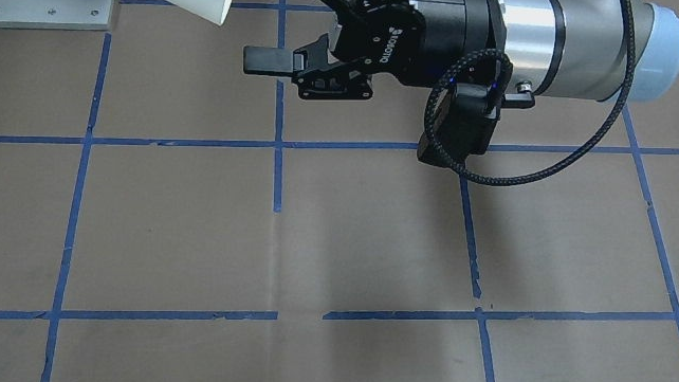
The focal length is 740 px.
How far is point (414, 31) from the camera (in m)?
0.515
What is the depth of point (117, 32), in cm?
104.9
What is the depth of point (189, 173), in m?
0.943
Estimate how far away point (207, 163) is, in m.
0.950
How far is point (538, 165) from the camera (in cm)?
98.4
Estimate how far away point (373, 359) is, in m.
0.830
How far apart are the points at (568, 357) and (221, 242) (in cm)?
42.8
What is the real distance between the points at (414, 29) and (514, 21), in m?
0.071
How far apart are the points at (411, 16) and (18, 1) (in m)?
0.756
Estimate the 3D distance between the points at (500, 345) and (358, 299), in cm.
17.2
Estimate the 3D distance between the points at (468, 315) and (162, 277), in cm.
36.3
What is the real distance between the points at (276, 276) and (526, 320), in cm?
29.8
